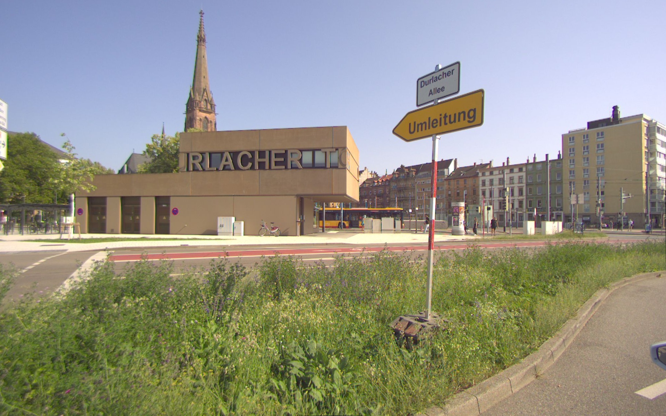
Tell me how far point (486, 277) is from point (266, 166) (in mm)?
20391

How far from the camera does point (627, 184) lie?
251 feet

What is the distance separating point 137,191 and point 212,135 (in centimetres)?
738

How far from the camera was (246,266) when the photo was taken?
9.43 m

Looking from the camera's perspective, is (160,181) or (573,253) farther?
(160,181)

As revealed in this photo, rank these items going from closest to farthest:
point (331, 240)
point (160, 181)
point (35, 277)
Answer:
point (35, 277), point (331, 240), point (160, 181)

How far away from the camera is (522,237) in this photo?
24515 mm

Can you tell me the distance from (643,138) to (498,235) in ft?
265

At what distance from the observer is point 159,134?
248 feet

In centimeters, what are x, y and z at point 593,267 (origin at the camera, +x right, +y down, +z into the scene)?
(560, 119, 742)

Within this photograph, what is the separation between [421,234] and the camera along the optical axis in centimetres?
2798

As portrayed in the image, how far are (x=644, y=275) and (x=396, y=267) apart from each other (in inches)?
264

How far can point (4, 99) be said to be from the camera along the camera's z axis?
1421cm

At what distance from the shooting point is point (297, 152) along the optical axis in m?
24.5

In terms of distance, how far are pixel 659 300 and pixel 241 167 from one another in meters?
23.3

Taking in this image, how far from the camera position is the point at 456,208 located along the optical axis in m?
30.0

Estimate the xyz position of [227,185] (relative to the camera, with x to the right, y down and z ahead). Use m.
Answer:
(-8.00, -1.75, 25.24)

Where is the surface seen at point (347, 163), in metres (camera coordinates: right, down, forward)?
(0.92, -3.38, 25.71)

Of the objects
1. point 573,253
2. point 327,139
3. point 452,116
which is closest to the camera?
point 452,116

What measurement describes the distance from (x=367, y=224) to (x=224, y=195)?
44.0 feet

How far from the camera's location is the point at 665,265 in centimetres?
953

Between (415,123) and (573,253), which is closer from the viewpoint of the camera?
(415,123)

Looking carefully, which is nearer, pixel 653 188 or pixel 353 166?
pixel 353 166
